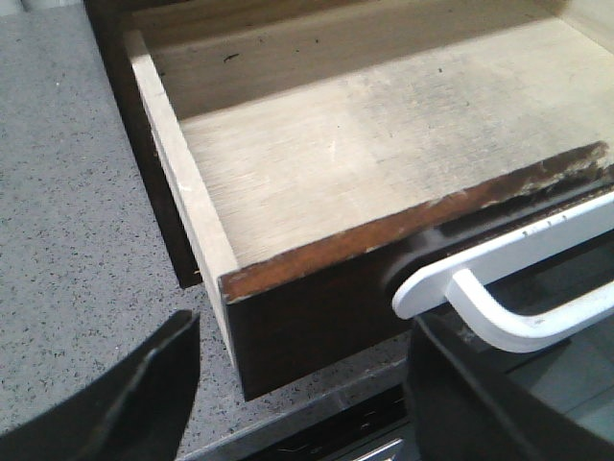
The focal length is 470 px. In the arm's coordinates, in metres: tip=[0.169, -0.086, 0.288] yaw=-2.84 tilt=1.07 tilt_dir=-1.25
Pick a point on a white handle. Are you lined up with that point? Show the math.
White handle: at (525, 329)
Going straight down, the gripper lands at: (306, 441)
Gap right in the image ≈ 0.068 m
Gap up in the image ≈ 0.018 m
Image right, in the arm's axes = (cos(yaw), sin(yaw)) = (cos(-2.84), sin(-2.84)) = (-0.955, -0.297)
Image up, in the arm's axes = (-sin(yaw), cos(yaw)) = (0.297, -0.955)
Move = gap right × image right + gap up × image up = 0.068 × (-0.955, -0.297) + 0.018 × (0.297, -0.955) = (-0.060, -0.037) m
Goal = tip + move = (0.169, -0.086) + (-0.060, -0.037) = (0.109, -0.123) m
Distance to move = √((-0.060)² + (-0.037)²) = 0.070 m
Lined up (within 0.02 m)? 0.070 ≥ 0.02, so no
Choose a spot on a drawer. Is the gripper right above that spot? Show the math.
Drawer: at (317, 307)
Going straight down, the gripper lands at: (306, 441)
Gap right in the image ≈ 0.004 m
Gap up in the image ≈ 0.022 m
Image right, in the arm's axes = (cos(yaw), sin(yaw)) = (cos(-2.84), sin(-2.84)) = (-0.955, -0.297)
Image up, in the arm's axes = (-sin(yaw), cos(yaw)) = (0.297, -0.955)
Move = gap right × image right + gap up × image up = 0.004 × (-0.955, -0.297) + 0.022 × (0.297, -0.955) = (0.003, -0.022) m
Goal = tip + move = (0.169, -0.086) + (0.003, -0.022) = (0.172, -0.108) m
Distance to move = √(0.003² + (-0.022)²) = 0.022 m
Lined up (within 0.02 m)? 0.022 ≥ 0.02, so no
